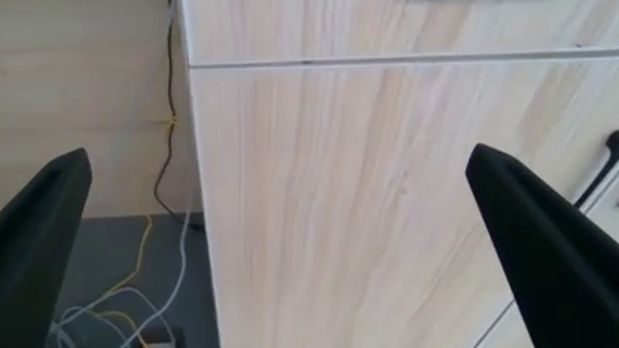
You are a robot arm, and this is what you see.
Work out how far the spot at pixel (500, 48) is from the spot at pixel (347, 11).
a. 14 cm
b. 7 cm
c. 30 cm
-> a.
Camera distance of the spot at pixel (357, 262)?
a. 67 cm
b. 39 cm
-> a.
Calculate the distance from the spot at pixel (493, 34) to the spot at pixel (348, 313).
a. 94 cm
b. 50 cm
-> b.
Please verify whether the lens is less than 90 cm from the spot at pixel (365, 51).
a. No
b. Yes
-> b.
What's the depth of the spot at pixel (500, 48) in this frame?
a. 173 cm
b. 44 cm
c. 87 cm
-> b.
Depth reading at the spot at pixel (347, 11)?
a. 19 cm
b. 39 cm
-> b.
